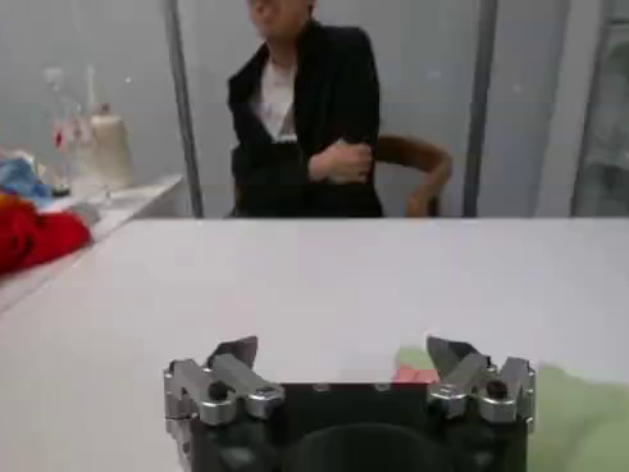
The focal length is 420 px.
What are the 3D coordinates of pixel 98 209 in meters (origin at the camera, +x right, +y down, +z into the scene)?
(-0.384, -0.046, 0.752)

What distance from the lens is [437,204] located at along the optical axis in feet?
3.829

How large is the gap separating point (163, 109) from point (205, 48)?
12.98 inches

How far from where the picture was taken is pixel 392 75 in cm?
174.5

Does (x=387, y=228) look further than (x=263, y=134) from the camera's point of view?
No

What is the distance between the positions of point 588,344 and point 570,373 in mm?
50

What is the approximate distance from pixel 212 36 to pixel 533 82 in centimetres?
132.7

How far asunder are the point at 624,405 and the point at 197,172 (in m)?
1.891

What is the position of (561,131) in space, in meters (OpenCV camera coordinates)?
(0.964, -0.407, 1.633)

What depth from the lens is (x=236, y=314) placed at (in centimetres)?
41.9

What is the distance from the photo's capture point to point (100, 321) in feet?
1.362

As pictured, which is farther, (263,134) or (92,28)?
(92,28)

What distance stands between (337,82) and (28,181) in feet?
2.285

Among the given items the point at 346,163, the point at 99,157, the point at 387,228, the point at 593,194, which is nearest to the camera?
the point at 387,228

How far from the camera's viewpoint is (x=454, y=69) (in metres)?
1.719

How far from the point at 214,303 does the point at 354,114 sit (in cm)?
76.0

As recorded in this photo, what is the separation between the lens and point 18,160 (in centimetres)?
75.0

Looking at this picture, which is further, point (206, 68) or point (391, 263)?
point (206, 68)

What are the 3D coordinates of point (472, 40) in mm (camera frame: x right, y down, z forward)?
(626, -776, 1674)

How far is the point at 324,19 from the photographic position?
168.8cm

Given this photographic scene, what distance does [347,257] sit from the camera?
53.3cm

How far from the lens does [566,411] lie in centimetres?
28.6

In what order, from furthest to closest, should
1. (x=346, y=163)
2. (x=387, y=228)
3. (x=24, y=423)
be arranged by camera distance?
(x=346, y=163) > (x=387, y=228) > (x=24, y=423)
